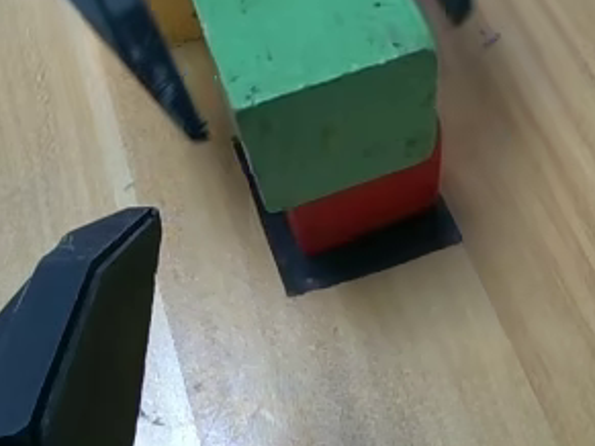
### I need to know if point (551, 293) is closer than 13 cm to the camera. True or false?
false

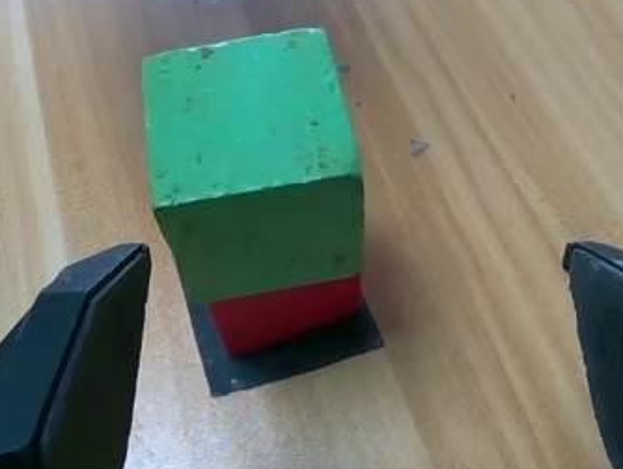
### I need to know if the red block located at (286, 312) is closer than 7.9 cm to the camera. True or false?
false

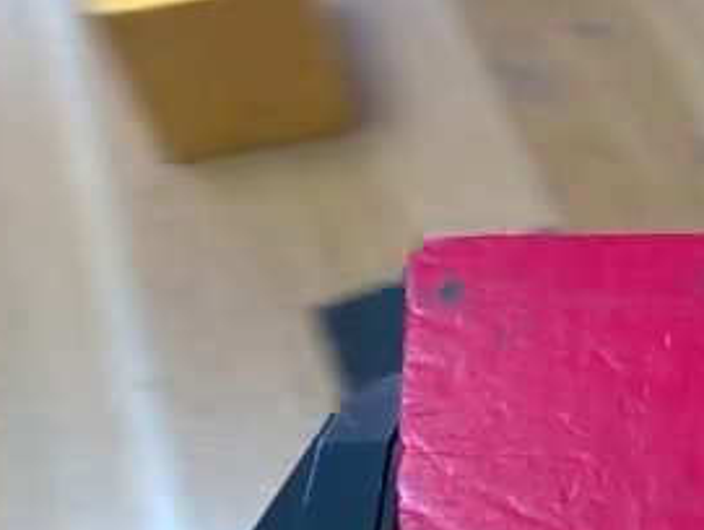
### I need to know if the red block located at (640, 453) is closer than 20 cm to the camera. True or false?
true

